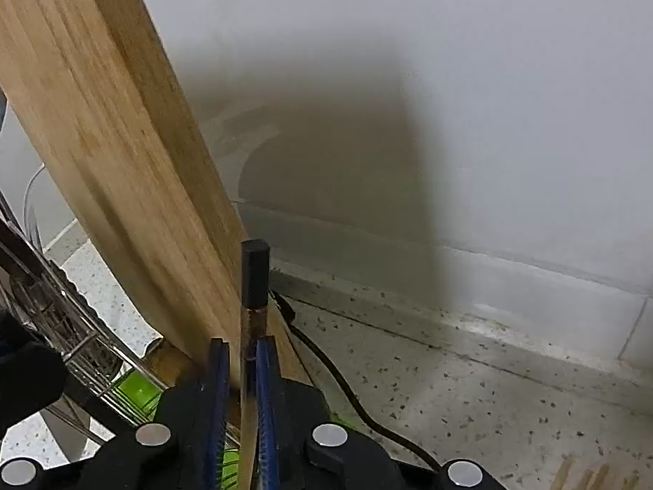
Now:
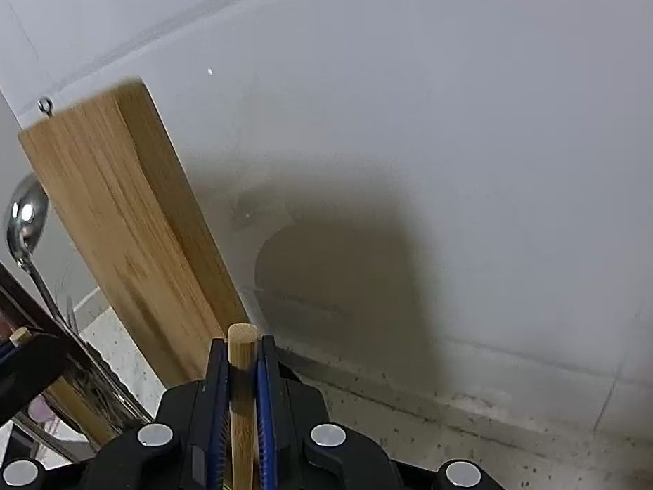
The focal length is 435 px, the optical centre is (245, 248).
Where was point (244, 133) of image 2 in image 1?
[222, 11]
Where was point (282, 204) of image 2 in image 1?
[266, 92]
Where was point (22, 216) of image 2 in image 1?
out of view
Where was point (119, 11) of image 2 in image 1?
out of view
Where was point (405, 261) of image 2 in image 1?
[410, 150]
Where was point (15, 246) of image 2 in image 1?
out of view
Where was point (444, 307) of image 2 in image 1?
[455, 206]
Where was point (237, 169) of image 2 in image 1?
[216, 55]
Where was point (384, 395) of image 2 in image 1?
[383, 318]
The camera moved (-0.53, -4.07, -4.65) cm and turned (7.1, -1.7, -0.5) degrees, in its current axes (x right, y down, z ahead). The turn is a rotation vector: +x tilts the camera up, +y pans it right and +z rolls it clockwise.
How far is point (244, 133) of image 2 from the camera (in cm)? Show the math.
Same point in image 1: (222, 11)
Lens distortion: too large to triangulate
Depth ~ 34.0 cm
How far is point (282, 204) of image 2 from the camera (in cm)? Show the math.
Same point in image 1: (266, 92)
Lens distortion: too large to triangulate
Depth ~ 37.1 cm
